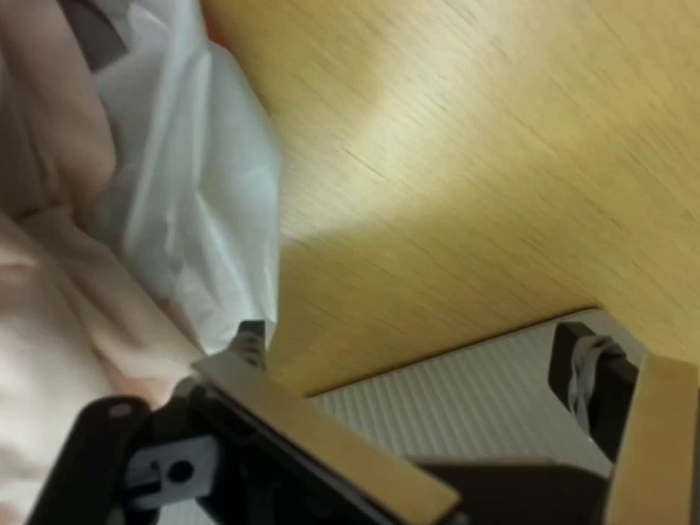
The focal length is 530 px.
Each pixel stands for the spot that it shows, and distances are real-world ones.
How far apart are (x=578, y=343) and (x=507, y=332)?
17.2 cm

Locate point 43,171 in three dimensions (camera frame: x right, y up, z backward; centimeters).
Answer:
(-10.3, 3.1, -17.3)

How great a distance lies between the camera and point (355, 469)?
3.24 inches

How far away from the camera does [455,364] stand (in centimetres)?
31.0

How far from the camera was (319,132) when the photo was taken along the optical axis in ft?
0.745

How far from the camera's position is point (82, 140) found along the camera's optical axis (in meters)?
0.172

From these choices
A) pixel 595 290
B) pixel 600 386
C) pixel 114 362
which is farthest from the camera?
pixel 595 290

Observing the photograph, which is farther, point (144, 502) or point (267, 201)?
point (267, 201)

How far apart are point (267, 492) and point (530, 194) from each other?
0.700 ft

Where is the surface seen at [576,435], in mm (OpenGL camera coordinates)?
(105, -81, -259)

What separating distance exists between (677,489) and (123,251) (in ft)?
0.555

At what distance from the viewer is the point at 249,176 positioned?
0.654 ft

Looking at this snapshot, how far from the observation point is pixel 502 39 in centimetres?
21.9

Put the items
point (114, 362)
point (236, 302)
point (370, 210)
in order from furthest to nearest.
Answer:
point (370, 210)
point (236, 302)
point (114, 362)

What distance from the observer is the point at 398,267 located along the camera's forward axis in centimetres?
27.8

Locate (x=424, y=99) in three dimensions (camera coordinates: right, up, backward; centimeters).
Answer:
(3.1, 6.8, -22.7)

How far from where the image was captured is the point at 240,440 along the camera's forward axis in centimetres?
9.6

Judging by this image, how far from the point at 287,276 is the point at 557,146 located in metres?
0.140

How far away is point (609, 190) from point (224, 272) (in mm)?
193

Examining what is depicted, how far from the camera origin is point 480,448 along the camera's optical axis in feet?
0.873

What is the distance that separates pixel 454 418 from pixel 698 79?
0.191m

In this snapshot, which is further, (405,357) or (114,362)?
(405,357)

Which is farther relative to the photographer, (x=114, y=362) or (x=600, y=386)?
(x=114, y=362)
